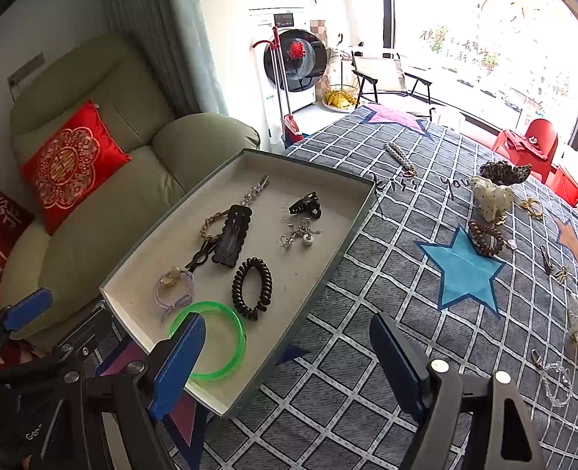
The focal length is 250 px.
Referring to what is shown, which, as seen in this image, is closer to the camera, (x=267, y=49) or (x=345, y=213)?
(x=345, y=213)

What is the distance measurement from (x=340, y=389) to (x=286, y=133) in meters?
1.34

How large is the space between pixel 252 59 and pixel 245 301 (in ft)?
3.79

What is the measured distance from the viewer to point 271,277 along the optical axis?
0.25m

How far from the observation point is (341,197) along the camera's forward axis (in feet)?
1.02

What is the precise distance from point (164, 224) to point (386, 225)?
10.91 inches

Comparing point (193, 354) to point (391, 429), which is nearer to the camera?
point (193, 354)

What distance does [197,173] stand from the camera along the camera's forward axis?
0.54 metres

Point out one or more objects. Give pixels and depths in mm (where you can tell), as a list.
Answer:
- tray (357,217): 251 mm
- loose hair tie (486,238)
- bed (373,298): 224 mm

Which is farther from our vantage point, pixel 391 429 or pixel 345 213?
pixel 345 213

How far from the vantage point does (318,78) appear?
1589mm

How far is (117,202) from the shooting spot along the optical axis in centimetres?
52.9

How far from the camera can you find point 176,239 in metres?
0.30

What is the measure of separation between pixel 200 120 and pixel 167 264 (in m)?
0.56

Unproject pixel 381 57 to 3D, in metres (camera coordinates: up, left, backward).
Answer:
(1.300, -0.668, -1.368)

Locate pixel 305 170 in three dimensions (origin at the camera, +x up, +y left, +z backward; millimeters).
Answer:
(88, -22, -330)

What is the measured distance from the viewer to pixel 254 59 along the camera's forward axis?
963 mm

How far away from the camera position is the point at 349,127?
1.519ft
